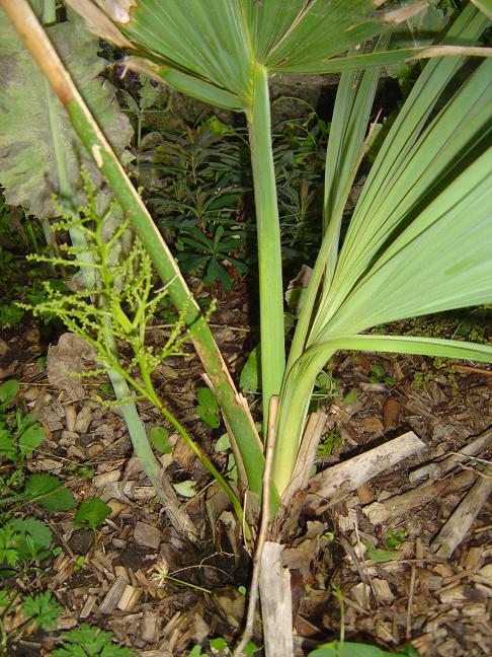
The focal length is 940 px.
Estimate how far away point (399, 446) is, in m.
0.850
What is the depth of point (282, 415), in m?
0.723
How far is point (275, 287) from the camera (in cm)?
70.4
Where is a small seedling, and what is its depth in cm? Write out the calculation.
Pixel: (92, 515)
Edges: (94, 549), (96, 497)
Size in the image = √((96 − 94)² + (549 − 497)²) = 52 px
Actual size ≈ 4.6 cm
Depth = focal length × actual size ÷ size in the image = 940 × 4.6 ÷ 52 = 83.2 cm
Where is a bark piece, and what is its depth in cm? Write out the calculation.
Pixel: (359, 469)
Edges: (308, 499), (419, 438)
Size in the image = √((419 − 308)² + (499 − 438)²) = 127 px
Actual size ≈ 11.1 cm
Depth = focal length × actual size ÷ size in the image = 940 × 11.1 ÷ 127 = 82.2 cm
